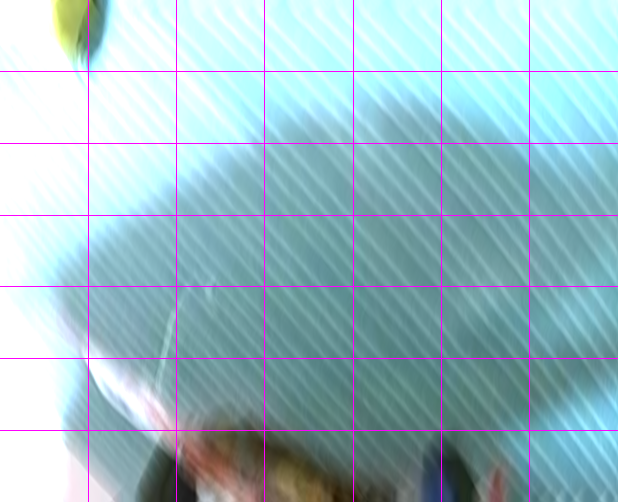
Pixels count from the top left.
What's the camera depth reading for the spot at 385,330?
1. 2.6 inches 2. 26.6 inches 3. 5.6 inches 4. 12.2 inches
3

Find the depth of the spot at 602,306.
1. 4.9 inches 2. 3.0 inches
1

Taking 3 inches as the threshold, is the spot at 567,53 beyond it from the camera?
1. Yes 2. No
1

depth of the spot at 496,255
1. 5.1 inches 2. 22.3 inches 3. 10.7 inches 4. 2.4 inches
1

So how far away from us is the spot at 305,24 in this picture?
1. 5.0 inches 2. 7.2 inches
1

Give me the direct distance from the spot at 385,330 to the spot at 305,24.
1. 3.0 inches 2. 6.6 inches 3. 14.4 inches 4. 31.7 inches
1

